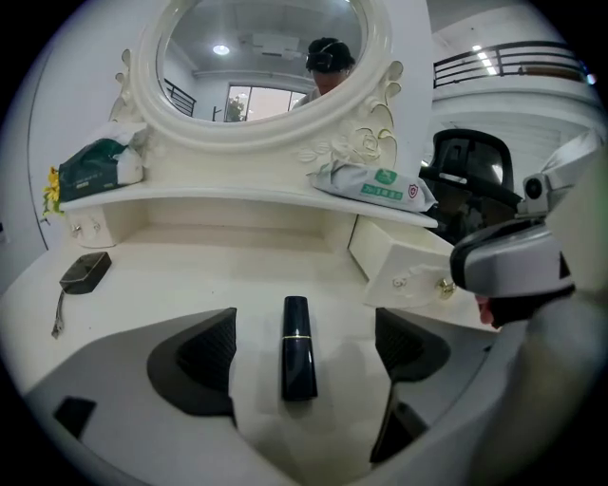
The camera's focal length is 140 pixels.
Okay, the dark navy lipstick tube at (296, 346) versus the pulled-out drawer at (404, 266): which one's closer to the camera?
the dark navy lipstick tube
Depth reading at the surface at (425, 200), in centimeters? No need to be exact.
19 centimeters
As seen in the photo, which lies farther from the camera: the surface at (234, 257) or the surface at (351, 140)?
the surface at (351, 140)
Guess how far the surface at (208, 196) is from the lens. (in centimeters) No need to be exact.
13 centimeters
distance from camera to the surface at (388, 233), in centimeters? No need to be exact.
19 centimeters
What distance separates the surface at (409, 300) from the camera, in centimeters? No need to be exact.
13 centimeters
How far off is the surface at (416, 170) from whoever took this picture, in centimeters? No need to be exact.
32 centimeters
